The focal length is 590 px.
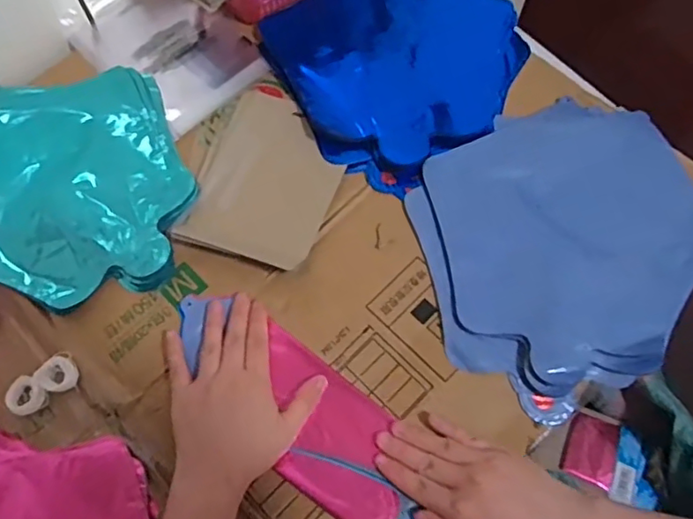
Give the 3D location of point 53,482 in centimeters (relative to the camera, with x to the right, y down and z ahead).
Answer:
(-21.9, 16.7, 43.0)

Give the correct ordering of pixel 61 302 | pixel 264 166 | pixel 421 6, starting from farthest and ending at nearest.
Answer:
pixel 421 6, pixel 264 166, pixel 61 302

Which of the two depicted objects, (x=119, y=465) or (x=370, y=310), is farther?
(x=370, y=310)

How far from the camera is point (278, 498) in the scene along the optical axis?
43.7 cm

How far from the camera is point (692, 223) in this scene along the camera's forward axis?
1.712 feet

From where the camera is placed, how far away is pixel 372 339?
48.4 centimetres

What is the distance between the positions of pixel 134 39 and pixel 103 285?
12.47 inches

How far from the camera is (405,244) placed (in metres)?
0.513

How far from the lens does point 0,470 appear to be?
0.436 metres

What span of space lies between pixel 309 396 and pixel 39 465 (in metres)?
0.210

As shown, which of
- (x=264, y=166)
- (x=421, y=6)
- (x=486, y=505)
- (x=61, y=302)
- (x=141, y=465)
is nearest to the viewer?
(x=486, y=505)

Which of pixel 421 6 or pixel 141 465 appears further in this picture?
pixel 421 6

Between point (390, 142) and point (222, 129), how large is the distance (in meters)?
0.159

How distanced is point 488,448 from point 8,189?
1.524 ft

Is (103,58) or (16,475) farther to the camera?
(103,58)

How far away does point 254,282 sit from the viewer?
0.496 metres

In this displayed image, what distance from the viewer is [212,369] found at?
17.78 inches

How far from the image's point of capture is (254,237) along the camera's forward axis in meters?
0.511

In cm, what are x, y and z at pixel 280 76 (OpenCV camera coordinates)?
(-6.4, -17.8, 57.7)

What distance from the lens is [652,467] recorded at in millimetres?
827

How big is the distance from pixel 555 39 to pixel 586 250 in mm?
1541

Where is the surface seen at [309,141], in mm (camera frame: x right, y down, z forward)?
(-35, -109, 547)

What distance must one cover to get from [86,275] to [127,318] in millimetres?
51
